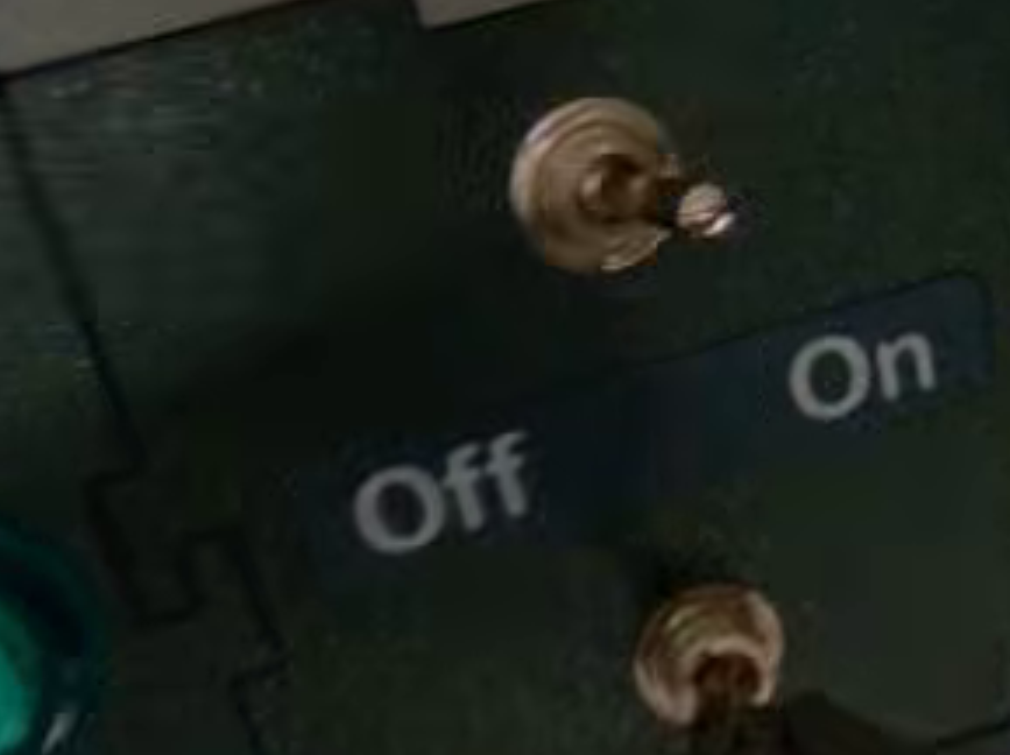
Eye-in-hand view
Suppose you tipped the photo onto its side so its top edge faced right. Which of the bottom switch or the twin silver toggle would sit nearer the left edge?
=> the bottom switch
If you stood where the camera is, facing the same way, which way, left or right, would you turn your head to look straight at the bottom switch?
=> right
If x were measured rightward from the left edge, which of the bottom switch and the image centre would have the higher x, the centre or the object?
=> the object
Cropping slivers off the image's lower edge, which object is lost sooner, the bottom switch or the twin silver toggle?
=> the bottom switch
